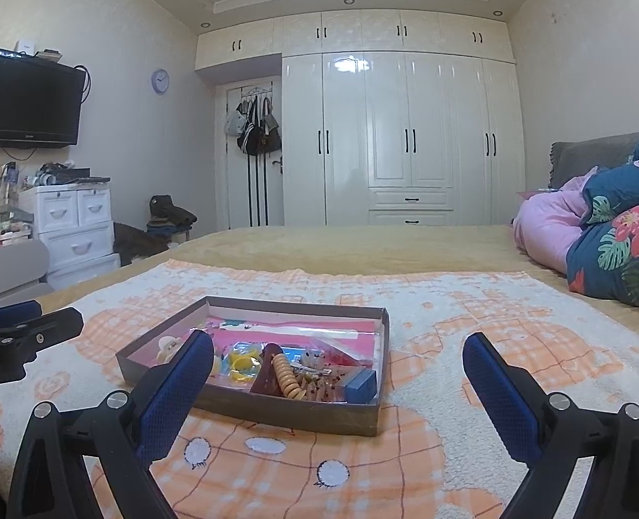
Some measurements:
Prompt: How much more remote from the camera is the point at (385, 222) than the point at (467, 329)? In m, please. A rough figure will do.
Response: 2.4

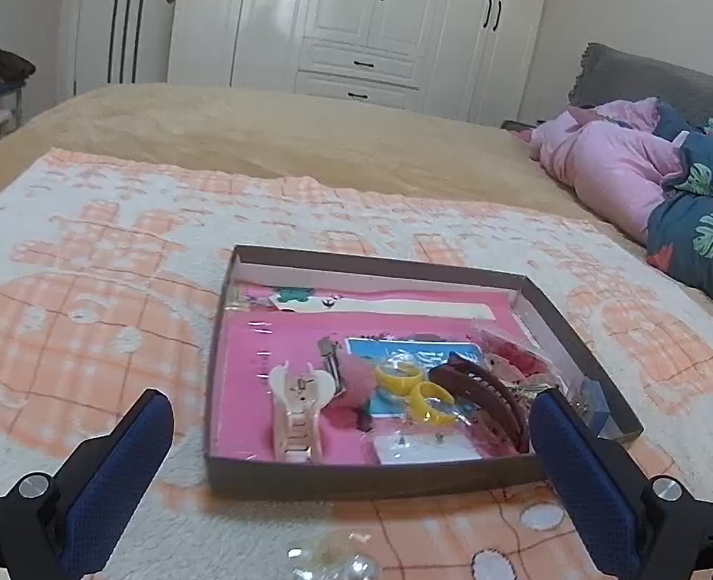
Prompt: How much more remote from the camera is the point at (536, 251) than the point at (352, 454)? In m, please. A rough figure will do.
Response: 0.3

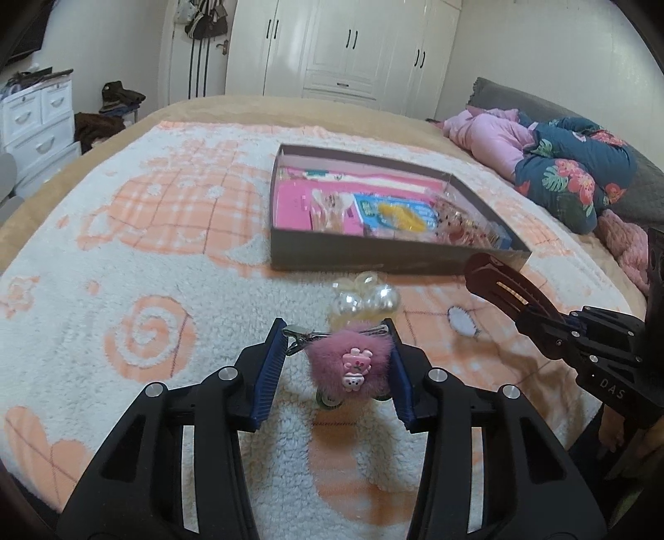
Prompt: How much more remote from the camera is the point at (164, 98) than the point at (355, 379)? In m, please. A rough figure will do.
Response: 2.1

